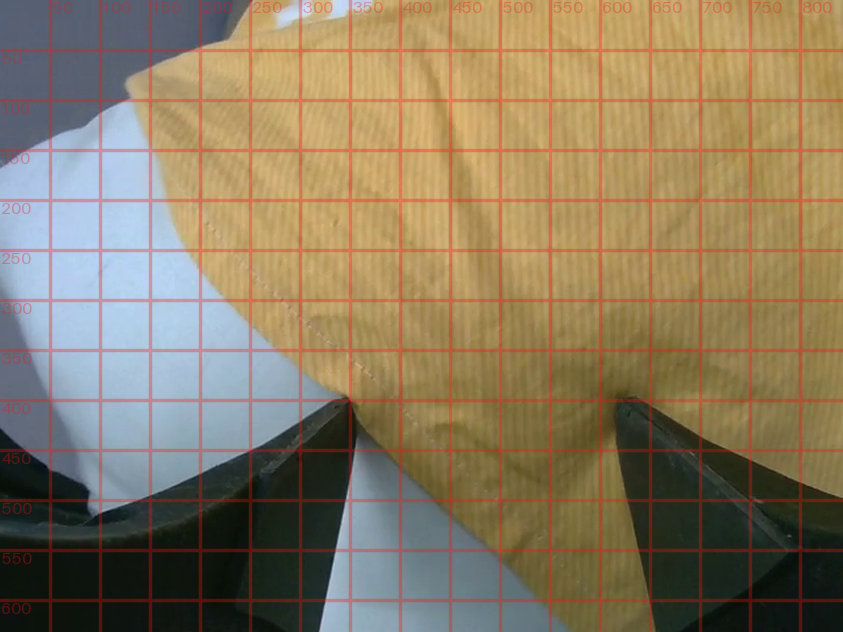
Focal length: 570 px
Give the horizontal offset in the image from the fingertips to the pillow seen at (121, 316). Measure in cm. 10.7 to the left
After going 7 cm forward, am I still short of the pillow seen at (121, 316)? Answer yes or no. no
